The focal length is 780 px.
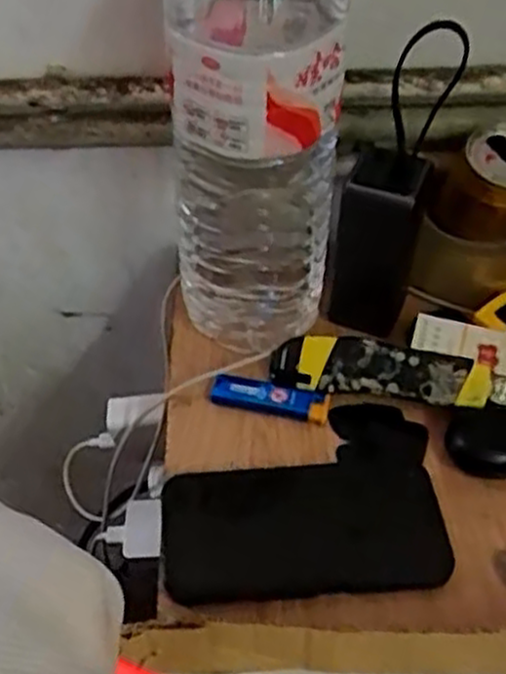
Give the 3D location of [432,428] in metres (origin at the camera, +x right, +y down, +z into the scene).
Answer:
(0.119, 0.061, 0.534)

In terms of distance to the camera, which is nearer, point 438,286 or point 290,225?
point 290,225

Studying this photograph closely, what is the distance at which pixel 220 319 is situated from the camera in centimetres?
56.6

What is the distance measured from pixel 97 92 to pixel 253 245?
16.6 cm

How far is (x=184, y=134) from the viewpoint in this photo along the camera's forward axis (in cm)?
45.7

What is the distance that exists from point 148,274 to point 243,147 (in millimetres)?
277

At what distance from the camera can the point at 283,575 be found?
0.461 m

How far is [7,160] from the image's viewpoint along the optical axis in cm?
63.8

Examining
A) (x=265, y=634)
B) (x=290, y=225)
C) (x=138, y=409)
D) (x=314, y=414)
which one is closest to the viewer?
(x=265, y=634)

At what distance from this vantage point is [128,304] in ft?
2.378

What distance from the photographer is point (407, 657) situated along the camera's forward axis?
0.391 metres

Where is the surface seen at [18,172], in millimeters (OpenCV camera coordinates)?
(-199, -139, 644)

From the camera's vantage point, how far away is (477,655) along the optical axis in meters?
0.393

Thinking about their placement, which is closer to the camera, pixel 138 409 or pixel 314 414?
pixel 314 414

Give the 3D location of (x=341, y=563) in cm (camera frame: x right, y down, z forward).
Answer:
(5.1, 13.3, 46.7)

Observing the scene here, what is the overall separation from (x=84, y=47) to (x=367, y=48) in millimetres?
198

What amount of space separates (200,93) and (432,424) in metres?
0.266

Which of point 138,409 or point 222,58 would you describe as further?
point 138,409

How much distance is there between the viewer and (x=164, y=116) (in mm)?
555

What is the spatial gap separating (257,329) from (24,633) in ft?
1.385

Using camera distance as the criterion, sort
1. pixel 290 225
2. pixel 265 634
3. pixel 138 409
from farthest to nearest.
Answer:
pixel 138 409 → pixel 290 225 → pixel 265 634

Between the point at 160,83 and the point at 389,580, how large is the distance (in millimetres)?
360

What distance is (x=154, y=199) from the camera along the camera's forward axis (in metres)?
0.641
